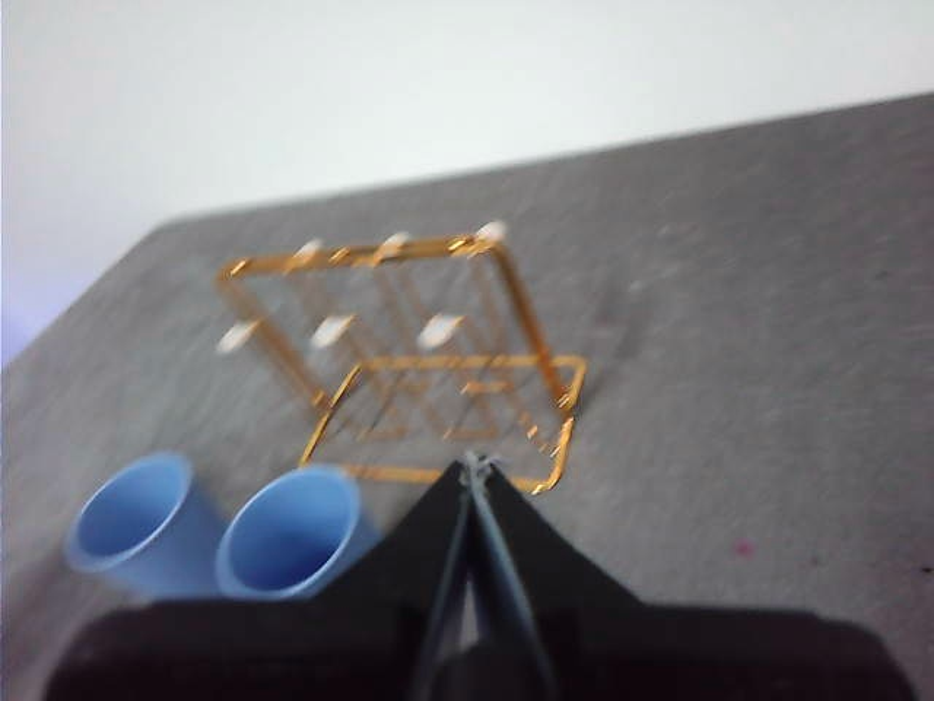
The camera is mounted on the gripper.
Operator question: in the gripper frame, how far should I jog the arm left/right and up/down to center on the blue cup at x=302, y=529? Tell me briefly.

Move the gripper 110 millimetres left and 184 millimetres down.

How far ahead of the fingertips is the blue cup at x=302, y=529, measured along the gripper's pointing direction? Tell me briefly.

230 millimetres more.

